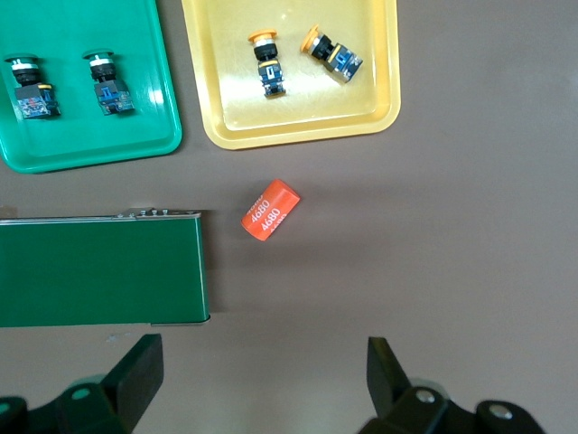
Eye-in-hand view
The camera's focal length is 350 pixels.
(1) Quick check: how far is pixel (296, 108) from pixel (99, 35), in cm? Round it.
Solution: 28 cm
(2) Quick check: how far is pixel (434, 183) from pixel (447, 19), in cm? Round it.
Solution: 22 cm
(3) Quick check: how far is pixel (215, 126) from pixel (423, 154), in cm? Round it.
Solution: 30 cm
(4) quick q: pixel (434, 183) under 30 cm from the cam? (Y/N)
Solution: N
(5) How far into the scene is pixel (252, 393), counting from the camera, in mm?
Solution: 598 mm
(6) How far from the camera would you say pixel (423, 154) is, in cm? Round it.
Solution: 50 cm
